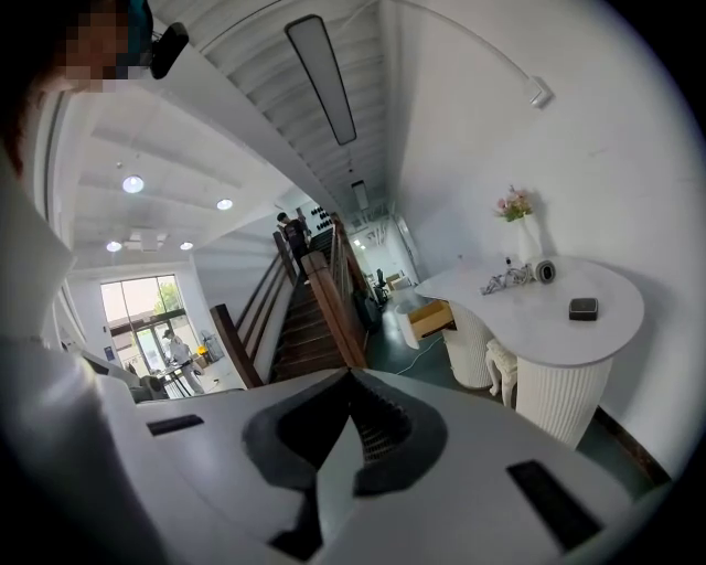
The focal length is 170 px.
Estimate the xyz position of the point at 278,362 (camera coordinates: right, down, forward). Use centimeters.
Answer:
(-101.2, 107.3, 209.7)

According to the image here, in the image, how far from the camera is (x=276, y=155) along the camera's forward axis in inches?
51.53

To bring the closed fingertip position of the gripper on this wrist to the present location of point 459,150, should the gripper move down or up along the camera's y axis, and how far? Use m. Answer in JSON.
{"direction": "up", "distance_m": 0.895}

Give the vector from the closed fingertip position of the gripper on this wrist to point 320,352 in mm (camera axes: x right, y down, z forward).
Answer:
(-388, 807, 1924)

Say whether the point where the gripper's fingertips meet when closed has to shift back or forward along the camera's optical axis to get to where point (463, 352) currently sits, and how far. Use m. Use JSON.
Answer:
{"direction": "forward", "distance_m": 0.737}

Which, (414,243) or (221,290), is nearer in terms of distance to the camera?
(221,290)

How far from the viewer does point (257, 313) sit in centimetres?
223.0

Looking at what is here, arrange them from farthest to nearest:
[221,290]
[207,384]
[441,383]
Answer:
[207,384]
[221,290]
[441,383]

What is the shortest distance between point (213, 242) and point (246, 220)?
4245mm

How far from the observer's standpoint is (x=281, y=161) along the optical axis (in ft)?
4.672

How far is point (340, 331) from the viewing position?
1.321 meters

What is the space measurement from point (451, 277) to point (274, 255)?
327.6cm

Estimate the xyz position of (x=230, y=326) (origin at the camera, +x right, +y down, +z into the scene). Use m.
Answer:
(-1.410, 0.474, 1.666)

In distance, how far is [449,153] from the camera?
876mm

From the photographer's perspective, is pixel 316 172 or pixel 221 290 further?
pixel 316 172

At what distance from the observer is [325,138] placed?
1.548 meters

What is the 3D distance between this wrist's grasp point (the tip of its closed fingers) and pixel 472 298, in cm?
62.4

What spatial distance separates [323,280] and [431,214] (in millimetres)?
1435

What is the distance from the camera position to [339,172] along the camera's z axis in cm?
231.7

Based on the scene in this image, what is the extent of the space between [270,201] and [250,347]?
503.9 cm

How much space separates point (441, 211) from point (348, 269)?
187.3 centimetres

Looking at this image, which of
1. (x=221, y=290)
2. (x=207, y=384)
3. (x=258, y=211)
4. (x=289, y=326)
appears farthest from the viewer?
(x=258, y=211)

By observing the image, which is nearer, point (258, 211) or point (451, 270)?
point (451, 270)

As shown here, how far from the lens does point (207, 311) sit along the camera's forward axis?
157.0 centimetres

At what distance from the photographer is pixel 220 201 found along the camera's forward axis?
3.909m

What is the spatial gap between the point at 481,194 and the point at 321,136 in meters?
1.733

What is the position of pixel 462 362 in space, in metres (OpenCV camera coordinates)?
(0.696, 0.483, 0.878)
